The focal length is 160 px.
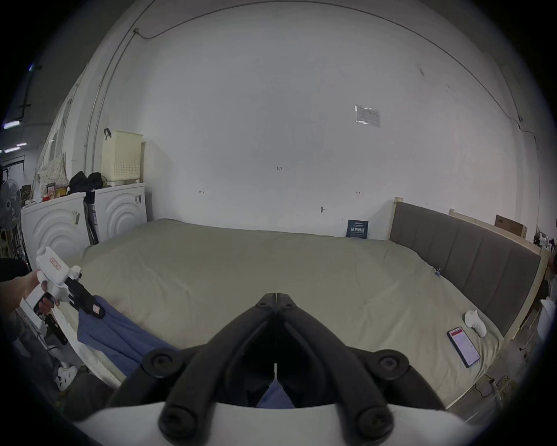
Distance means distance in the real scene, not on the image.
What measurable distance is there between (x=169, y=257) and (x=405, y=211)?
1.427m

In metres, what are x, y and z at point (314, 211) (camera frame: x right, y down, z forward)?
(0.266, -0.091, 1.213)

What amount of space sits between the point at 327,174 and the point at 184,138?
1228 mm

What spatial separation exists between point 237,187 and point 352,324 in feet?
3.738

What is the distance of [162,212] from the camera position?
4.393 ft

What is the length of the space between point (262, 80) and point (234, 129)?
0.491 meters

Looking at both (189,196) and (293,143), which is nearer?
(293,143)

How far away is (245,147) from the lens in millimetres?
1148

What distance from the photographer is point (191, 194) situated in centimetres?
127.1

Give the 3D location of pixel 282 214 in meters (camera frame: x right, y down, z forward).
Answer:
(0.030, -0.069, 1.237)

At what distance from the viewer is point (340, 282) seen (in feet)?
1.888

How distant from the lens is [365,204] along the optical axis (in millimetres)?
1163

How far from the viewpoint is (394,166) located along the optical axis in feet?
3.489

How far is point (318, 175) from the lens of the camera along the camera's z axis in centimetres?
115.1

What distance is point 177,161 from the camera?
1.217 m

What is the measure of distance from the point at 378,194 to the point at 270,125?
97.9cm

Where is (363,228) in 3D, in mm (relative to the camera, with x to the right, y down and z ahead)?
(671, 40, 1202)

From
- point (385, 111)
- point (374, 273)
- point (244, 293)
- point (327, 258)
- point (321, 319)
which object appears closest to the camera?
point (321, 319)

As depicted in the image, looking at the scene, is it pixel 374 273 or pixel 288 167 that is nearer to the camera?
pixel 374 273

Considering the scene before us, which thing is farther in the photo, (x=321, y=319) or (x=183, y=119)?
(x=183, y=119)

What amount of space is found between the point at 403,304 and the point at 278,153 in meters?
1.154

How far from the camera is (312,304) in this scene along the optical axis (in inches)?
18.39

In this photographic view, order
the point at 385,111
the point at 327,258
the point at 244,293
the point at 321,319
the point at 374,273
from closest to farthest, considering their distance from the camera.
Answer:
the point at 321,319 < the point at 244,293 < the point at 374,273 < the point at 327,258 < the point at 385,111
